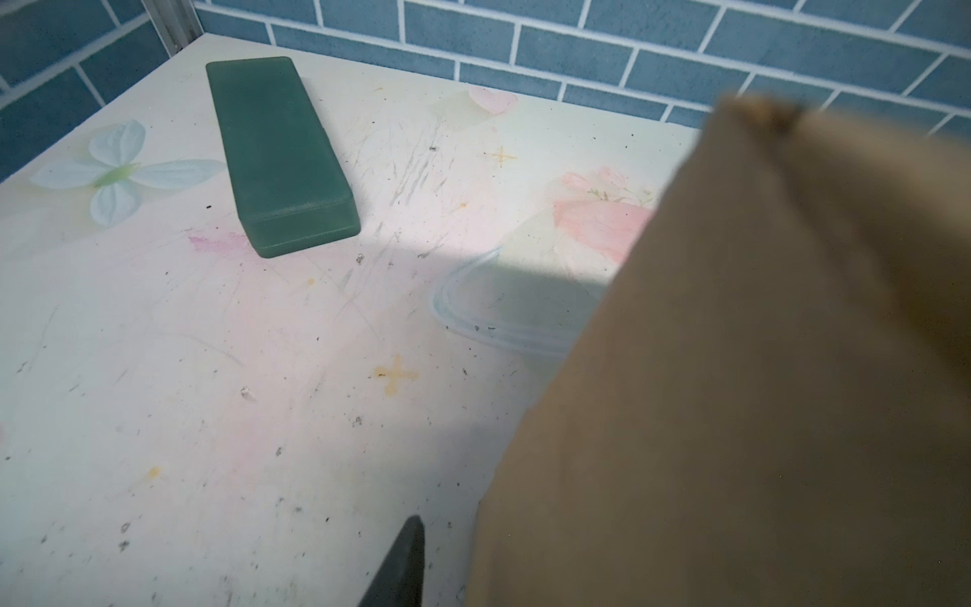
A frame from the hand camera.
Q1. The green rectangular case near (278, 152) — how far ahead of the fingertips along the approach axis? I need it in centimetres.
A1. approximately 20.4 cm

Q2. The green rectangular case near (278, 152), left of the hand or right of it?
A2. left

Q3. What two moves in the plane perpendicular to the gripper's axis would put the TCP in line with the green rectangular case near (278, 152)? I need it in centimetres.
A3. left 13.1 cm; up 8.6 cm

